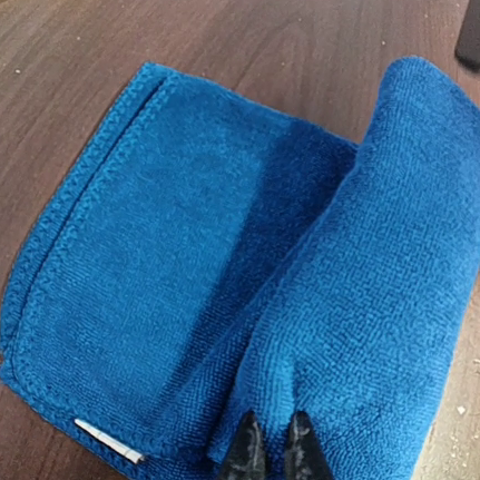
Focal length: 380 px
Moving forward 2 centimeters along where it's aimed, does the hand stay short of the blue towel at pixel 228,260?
Yep
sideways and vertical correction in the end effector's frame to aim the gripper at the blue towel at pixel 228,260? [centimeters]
Left: 1.6 centimeters / up: 2.6 centimeters
